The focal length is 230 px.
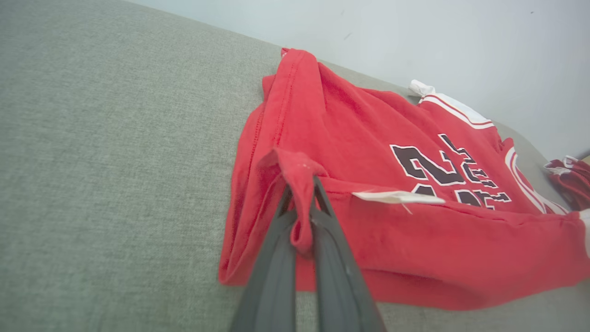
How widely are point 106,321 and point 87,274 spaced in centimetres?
2.3

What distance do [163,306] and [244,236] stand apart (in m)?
0.05

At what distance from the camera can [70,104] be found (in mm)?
140

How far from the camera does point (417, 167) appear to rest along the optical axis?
8.54 inches

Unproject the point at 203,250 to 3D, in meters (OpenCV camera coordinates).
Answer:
(-0.051, 0.041, 0.121)

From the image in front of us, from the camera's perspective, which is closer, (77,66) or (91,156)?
(91,156)

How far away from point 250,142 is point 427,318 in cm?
17.4

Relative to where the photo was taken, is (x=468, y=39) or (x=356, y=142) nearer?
(x=356, y=142)

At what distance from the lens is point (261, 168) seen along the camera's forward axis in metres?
0.14

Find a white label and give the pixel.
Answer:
(398, 198)

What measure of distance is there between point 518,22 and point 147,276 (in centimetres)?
80.8

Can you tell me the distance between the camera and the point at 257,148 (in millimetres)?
157

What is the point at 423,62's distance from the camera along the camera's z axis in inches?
21.39

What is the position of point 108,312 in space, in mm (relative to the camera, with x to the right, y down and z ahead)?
(-84, 61, 95)

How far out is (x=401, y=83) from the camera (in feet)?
1.91

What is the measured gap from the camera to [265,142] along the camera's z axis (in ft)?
0.52

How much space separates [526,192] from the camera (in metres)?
0.27

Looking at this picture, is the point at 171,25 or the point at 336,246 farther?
the point at 171,25
